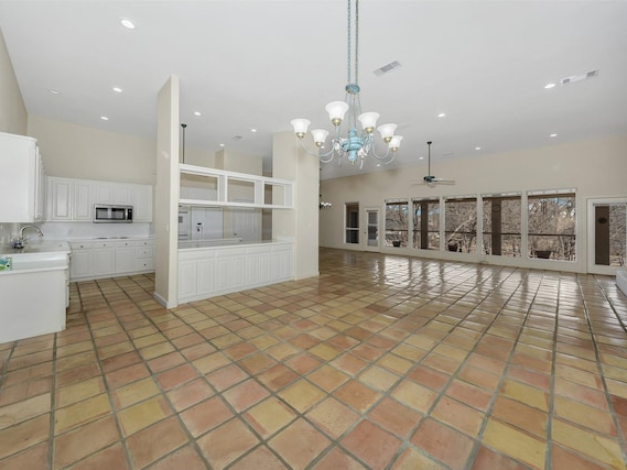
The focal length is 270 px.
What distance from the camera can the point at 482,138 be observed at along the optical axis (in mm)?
6438

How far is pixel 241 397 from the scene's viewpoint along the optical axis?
191cm

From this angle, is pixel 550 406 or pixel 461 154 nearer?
pixel 550 406

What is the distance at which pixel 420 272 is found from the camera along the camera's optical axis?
655cm

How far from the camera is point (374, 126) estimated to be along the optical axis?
2.88 metres

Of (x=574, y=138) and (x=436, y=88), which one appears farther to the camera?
(x=574, y=138)

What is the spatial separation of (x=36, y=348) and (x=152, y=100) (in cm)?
392

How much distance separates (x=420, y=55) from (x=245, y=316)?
391cm

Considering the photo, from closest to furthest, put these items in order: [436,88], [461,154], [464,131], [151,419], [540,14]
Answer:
[151,419] < [540,14] < [436,88] < [464,131] < [461,154]

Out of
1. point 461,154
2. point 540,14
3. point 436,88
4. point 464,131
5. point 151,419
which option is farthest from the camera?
point 461,154

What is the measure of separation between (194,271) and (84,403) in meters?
2.40

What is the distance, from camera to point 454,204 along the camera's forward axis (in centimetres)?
882

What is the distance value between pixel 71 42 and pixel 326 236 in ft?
32.6

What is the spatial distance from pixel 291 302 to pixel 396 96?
3.65 metres

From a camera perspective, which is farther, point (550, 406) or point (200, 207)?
point (200, 207)

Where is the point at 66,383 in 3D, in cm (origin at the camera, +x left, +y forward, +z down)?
(190, 204, 114)

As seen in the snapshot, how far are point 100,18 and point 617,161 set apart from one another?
9966mm

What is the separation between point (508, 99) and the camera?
4425mm

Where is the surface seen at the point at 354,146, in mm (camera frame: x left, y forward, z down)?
(-455, 3015, -991)

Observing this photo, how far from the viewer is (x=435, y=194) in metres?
9.04

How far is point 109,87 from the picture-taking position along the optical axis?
409 cm

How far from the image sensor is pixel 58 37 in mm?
3006

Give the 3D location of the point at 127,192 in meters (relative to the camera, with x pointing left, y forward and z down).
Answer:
(4.15, 5.92, -0.96)
